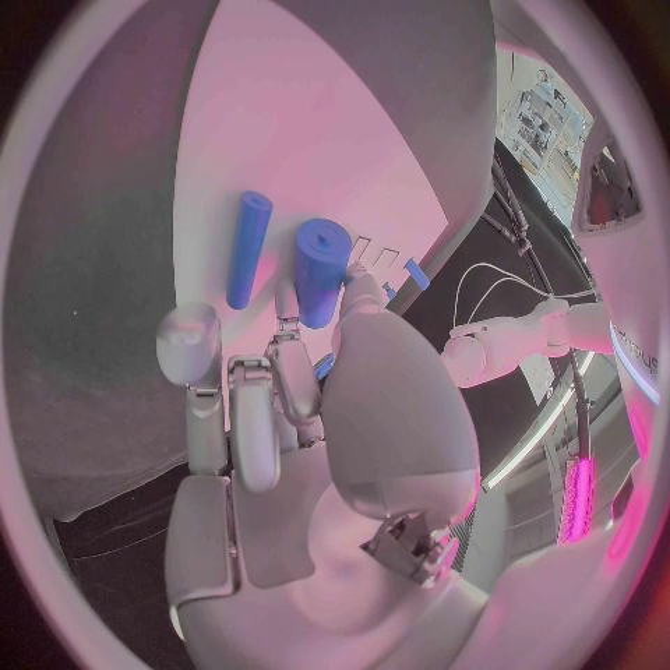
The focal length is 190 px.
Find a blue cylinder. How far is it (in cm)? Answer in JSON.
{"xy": [254, 212], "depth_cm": 6.6}
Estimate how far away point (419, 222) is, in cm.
20.4
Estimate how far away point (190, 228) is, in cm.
6.3
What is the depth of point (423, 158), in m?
0.122
